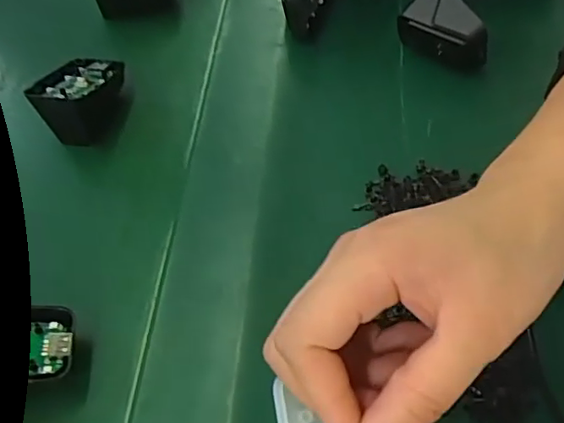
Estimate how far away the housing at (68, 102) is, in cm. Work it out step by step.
Opposite edges: (24, 95), (121, 95)
Physical size ~ 6.9 cm
Apparent size = 121 - 24 = 97 px
Focal length ~ 570 px
Distance = focal length * physical size / apparent size = 570 * 6.9 / 97 = 40.5 cm
